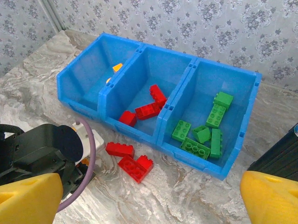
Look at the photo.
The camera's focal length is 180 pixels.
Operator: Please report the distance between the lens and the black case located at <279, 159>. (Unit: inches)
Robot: 10.8 inches or so.
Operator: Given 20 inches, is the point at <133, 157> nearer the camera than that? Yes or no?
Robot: yes
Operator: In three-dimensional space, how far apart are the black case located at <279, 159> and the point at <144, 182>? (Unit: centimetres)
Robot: Straight line: 26.1 centimetres.
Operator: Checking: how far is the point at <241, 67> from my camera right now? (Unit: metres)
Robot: Estimated at 0.555 metres.
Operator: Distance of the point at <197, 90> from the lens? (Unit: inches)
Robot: 20.5 inches.
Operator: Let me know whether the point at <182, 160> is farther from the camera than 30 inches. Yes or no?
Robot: no
